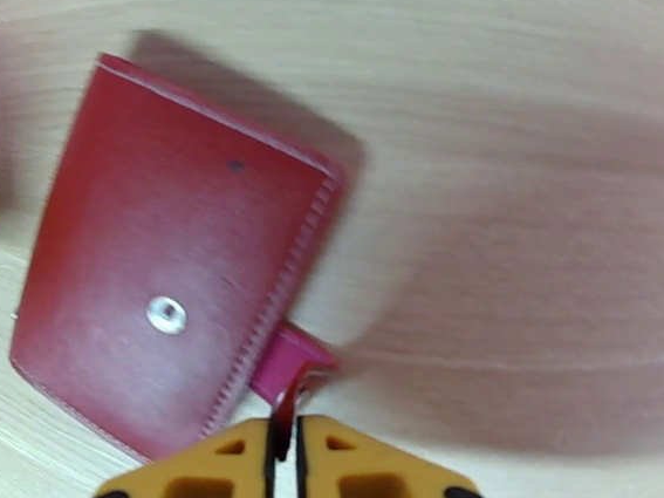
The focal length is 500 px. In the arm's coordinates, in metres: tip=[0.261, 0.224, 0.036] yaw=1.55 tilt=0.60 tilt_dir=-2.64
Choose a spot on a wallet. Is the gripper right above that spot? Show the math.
Wallet: pixel (186, 217)
Going straight down, the gripper lands at: (328, 385)
Gap right in the image ≈ -0.030 m
Gap up in the image ≈ 0.044 m
Image right, in the arm's axes = (cos(yaw), sin(yaw)) = (cos(1.55), sin(1.55)) = (0.021, 1.000)
Image up, in the arm's axes = (-sin(yaw), cos(yaw)) = (-1.000, 0.021)
Move = gap right · image right + gap up · image up = -0.030 · (0.021, 1.000) + 0.044 · (-1.000, 0.021) = (-0.045, -0.029) m
Goal = tip + move = (0.261, 0.224) + (-0.045, -0.029) = (0.216, 0.195) m
Length of the move = √((-0.045)² + (-0.029)²) = 0.054 m
Lined up (within 0.02 m)? 0.054 ≥ 0.02, so no
